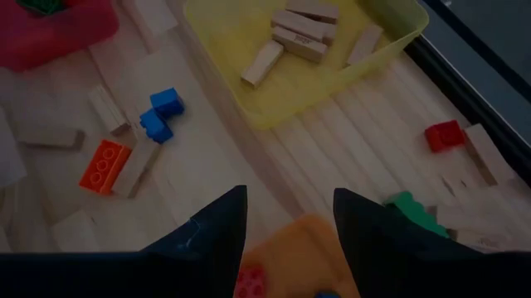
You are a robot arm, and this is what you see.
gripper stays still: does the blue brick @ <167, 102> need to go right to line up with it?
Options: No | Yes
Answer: Yes
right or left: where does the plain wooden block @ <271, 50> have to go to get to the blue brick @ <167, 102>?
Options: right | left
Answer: left
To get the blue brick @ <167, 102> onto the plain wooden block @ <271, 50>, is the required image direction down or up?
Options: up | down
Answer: up
